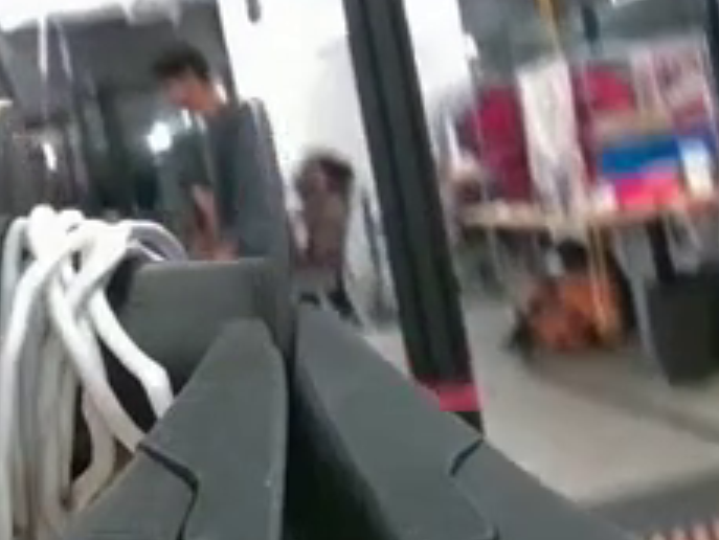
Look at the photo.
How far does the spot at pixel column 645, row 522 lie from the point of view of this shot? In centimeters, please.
Looks like 320.1 cm.
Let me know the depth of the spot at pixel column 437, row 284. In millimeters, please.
723 mm.
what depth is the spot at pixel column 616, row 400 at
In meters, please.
4.511 m.
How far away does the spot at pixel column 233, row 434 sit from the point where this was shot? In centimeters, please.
The spot at pixel column 233, row 434 sits about 7.4 cm away.
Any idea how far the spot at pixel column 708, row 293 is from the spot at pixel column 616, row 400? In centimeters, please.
Best guess: 63.3 cm.
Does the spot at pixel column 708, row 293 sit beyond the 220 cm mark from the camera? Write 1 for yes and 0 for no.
1
